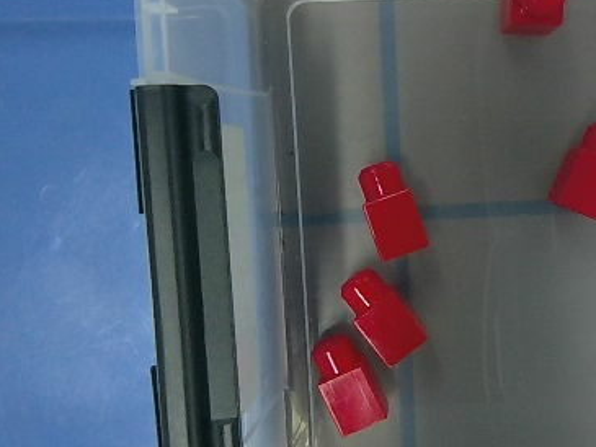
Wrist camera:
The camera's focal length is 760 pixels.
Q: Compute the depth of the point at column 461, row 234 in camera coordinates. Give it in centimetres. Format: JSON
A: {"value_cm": 48.3}
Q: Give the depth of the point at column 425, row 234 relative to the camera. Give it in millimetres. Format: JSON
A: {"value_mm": 448}
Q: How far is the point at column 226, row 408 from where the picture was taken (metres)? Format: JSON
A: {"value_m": 0.321}
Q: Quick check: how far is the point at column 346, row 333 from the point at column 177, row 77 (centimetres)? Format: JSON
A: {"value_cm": 22.8}
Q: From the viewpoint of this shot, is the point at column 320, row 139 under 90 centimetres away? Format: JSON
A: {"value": true}
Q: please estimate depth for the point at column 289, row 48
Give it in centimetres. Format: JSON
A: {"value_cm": 48.3}
